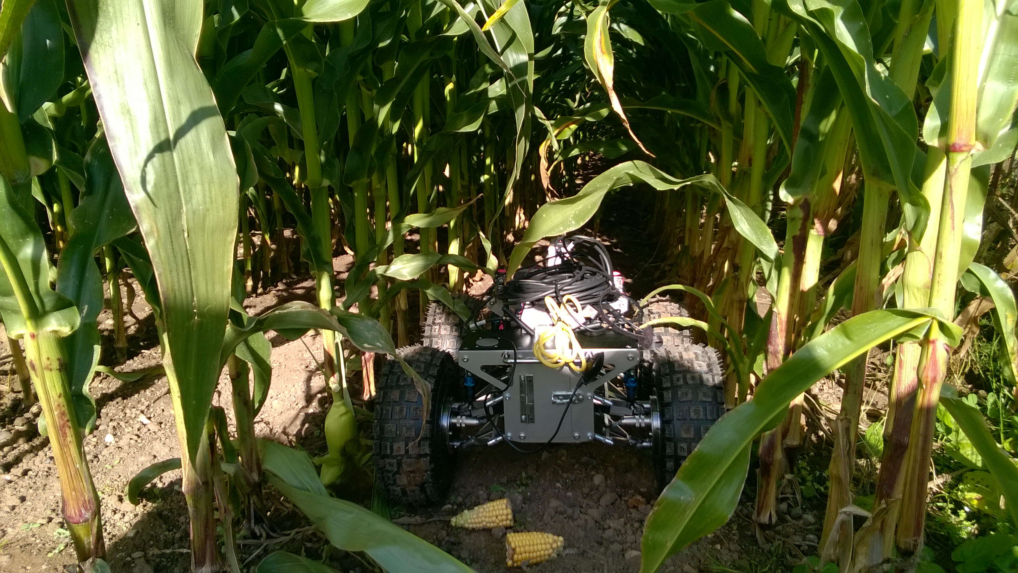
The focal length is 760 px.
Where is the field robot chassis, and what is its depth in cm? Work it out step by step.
Pixel: (545, 376)
Edge pixels: (377, 410), (712, 349)
Size in the image = √((712 - 377)² + (410 - 349)²) = 341 px
True size ≈ 50.0 cm
Depth = focal length × true size / size in the image = 760 × 50.0 / 341 = 111.4 cm
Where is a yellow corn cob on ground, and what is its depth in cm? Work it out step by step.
Pixel: (485, 516)
Edge pixels: (449, 522), (511, 511)
Size in the image = √((511 - 449)² + (522 - 511)²) = 63 px
True size ≈ 9.0 cm
Depth = focal length × true size / size in the image = 760 × 9.0 / 63 = 108.6 cm
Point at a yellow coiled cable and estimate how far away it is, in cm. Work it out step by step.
Pixel: (561, 337)
Edge pixels: (559, 367), (563, 297)
Size in the image = √((563 - 559)² + (367 - 297)²) = 70 px
True size ≈ 9.8 cm
Depth = focal length × true size / size in the image = 760 × 9.8 / 70 = 106.4 cm
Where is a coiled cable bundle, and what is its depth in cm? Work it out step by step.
Pixel: (577, 286)
Edge pixels: (520, 269), (641, 312)
Size in the image = √((641 - 520)² + (312 - 269)²) = 128 px
True size ≈ 21.2 cm
Depth = focal length × true size / size in the image = 760 × 21.2 / 128 = 125.9 cm
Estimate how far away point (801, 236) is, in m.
0.873
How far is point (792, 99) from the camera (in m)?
0.851
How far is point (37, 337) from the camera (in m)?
0.648
